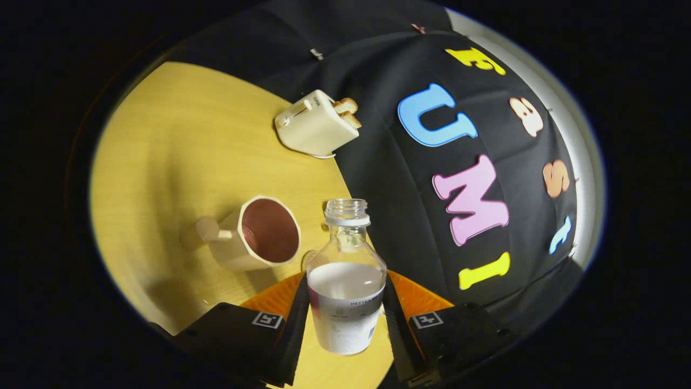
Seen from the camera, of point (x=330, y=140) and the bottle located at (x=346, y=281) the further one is point (x=330, y=140).
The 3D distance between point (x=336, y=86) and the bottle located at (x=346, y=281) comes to 94.3 cm.
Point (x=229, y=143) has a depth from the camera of 25.2 cm.
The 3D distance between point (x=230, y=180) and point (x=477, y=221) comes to 80.8 cm.
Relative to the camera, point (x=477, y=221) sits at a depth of 59.0 cm.
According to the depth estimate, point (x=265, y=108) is 43.0 cm from the camera.
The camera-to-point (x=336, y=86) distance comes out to 70.9 cm.
